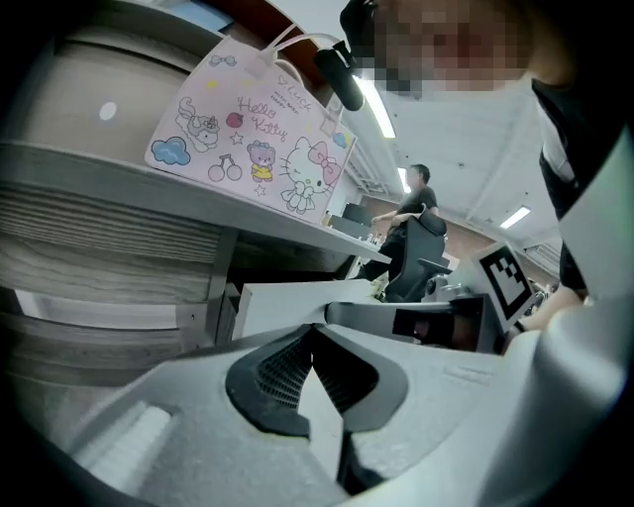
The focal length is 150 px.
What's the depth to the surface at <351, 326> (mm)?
I'd say 114 mm.

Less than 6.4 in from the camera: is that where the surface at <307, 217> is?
no

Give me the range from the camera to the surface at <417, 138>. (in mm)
Somewhere near 1980 mm.

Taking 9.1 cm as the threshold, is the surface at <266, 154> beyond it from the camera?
yes

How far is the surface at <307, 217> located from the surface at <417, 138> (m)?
~3.173 m

